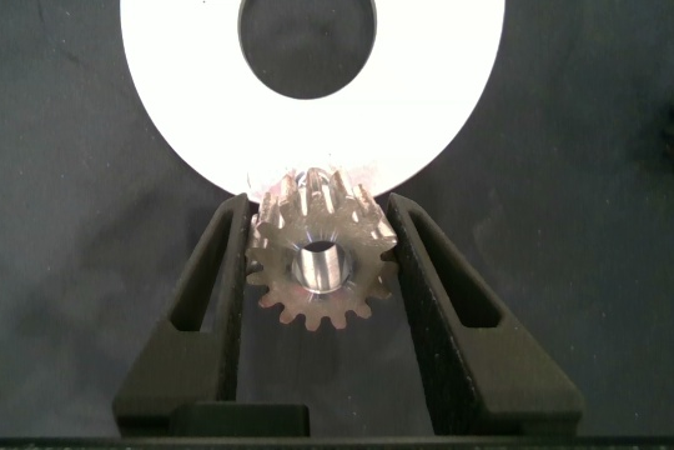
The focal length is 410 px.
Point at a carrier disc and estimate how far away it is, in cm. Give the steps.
Position in the image: (311, 93)
Edge pixels: (141, 100), (477, 100)
Apparent size = 477 - 141 = 336 px
Physical size ≈ 12.6 cm
Depth = focal length * physical size / apparent size = 410 * 12.6 / 336 = 15.4 cm
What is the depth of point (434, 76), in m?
0.15
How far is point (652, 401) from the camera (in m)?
0.19
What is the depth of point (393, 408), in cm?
20.4
